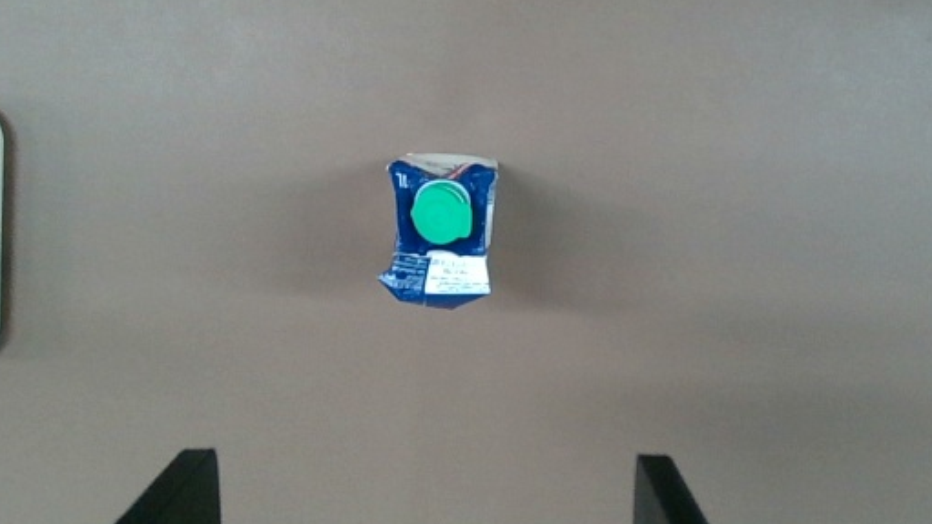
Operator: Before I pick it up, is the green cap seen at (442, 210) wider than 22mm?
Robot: yes
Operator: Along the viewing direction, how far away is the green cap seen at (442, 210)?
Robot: 38cm
